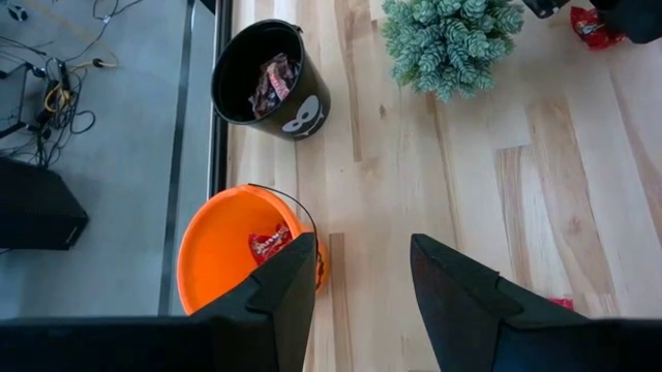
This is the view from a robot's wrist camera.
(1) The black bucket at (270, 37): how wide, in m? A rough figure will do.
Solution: Approximately 0.16 m.
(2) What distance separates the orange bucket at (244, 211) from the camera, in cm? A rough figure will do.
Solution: Its depth is about 41 cm.
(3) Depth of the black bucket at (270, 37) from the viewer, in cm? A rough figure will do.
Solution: That's 46 cm.
